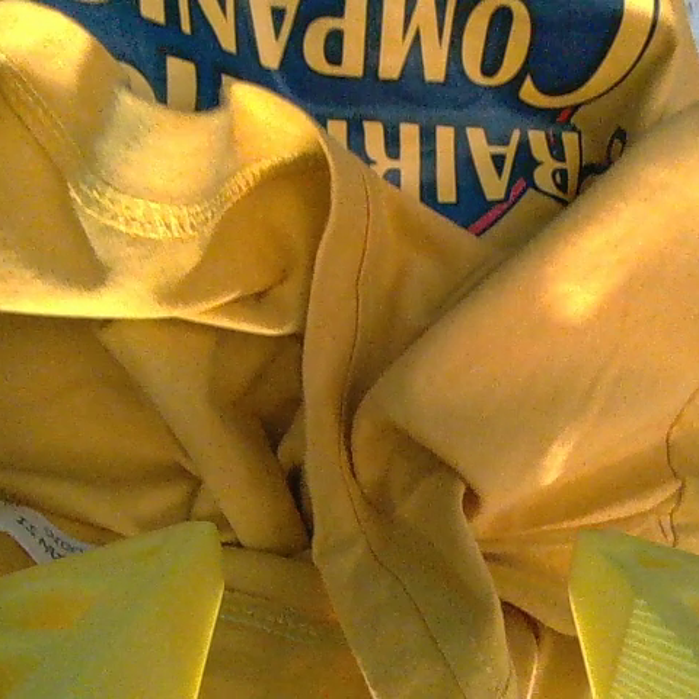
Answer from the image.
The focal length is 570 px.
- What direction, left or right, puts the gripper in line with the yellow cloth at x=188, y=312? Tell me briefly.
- Pretty sure it's left.
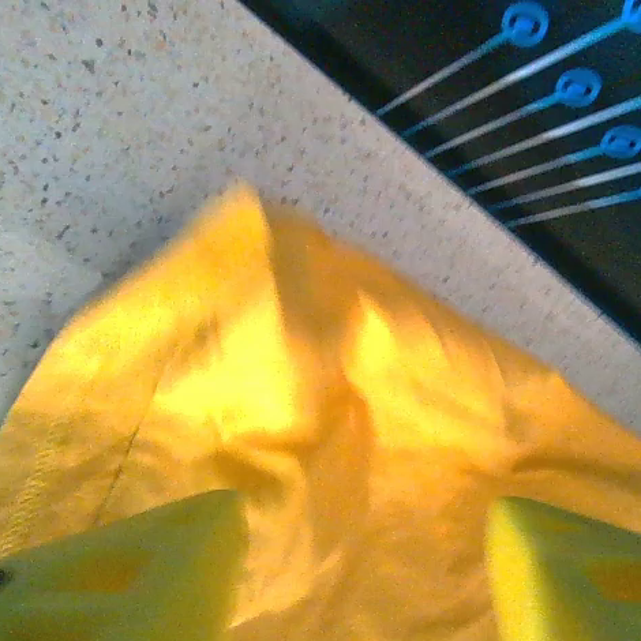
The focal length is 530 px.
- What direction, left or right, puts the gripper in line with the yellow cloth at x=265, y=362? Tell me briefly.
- Pretty sure it's left.
